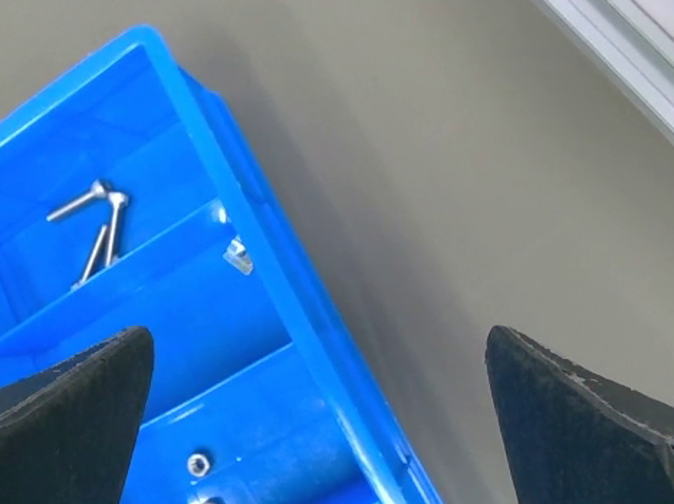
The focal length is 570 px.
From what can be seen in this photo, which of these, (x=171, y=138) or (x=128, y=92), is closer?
(x=128, y=92)

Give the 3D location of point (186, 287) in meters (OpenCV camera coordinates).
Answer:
(-0.092, 0.022, 0.344)

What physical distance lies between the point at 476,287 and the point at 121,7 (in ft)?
0.974

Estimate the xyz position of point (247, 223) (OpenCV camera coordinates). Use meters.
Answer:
(-0.040, -0.013, 0.252)

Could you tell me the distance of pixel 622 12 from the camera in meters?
0.307

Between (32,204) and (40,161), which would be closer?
(40,161)

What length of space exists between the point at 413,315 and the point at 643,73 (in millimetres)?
179

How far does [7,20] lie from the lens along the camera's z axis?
15.76 inches

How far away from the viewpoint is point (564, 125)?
30.6 centimetres

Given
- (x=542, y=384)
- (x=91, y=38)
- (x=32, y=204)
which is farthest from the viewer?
(x=91, y=38)

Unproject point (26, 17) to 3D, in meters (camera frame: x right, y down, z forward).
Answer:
(-0.220, -0.166, 0.396)

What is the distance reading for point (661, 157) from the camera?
0.294 metres

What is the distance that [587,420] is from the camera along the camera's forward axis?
0.300 feet

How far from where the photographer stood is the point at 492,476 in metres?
0.298

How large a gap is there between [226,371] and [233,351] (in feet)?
0.042

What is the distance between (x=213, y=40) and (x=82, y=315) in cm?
19.0

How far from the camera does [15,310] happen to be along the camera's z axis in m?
0.354

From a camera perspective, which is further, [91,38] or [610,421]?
[91,38]

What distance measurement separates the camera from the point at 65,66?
0.384 m

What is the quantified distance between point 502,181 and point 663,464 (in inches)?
9.99

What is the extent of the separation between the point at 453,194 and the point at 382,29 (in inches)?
4.26

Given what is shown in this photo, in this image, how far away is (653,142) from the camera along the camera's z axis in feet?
0.970

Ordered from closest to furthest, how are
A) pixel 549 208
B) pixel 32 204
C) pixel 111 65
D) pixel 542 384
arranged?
pixel 542 384, pixel 111 65, pixel 549 208, pixel 32 204
